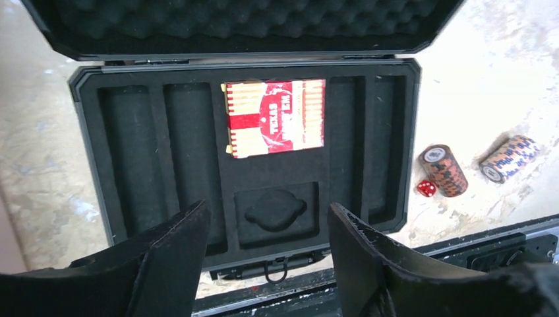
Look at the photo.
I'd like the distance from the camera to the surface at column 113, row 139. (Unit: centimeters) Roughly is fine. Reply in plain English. Depth: 25 cm.
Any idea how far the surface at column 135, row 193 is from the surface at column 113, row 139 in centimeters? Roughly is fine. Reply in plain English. The distance is about 6 cm.
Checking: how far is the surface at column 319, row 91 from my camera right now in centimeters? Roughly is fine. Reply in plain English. I'd say 27 cm.
